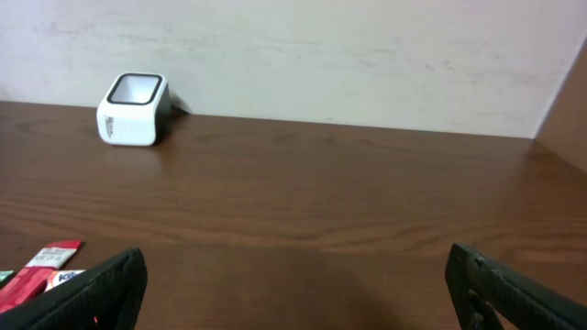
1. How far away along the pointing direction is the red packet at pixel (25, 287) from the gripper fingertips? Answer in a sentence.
The along-axis distance from the fingertips to the red packet at pixel (25, 287) works out to 10.8 cm.
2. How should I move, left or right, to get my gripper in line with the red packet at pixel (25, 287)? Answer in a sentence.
Compared with the jaws, the red packet at pixel (25, 287) is off to the left.
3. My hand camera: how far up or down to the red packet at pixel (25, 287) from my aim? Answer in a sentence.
Viewed through the wrist-mounted camera, the red packet at pixel (25, 287) is displaced vertically from the gripper's boresight by 12.6 cm down.
